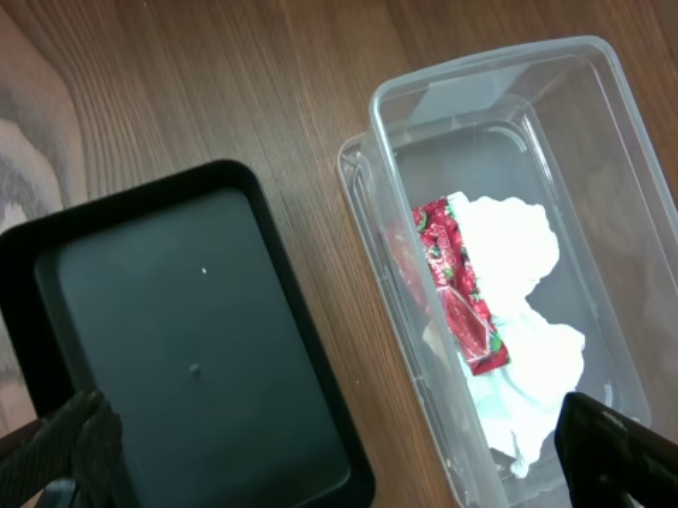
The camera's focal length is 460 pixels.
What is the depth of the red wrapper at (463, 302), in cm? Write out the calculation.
True size ≈ 13.6 cm
Edge pixels: (424, 204), (490, 370)
Size in pixels = √((490 - 424)² + (370 - 204)²) = 179 px
Depth = focal length · true size / size in pixels = 460 · 13.6 / 179 = 34.9 cm
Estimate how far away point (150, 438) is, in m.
0.335
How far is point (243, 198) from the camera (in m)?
0.368
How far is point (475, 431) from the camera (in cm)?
28.1
